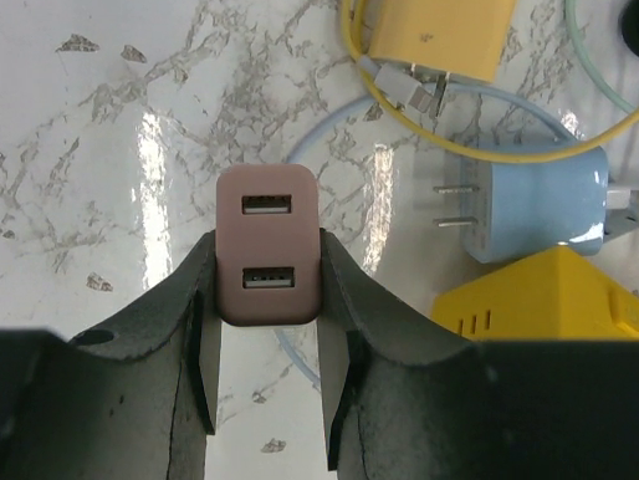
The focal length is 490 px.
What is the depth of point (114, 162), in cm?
18.5
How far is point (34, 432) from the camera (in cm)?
3.5
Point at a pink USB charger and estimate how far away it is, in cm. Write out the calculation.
Position in the image: (267, 263)
Edges: (268, 164), (268, 325)
Span in the image = 325 - 164 = 161 px
True span ≈ 4.0 cm
Depth = focal length * true span / span in the image = 490 * 4.0 / 161 = 12.2 cm
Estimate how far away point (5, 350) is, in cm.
3.4
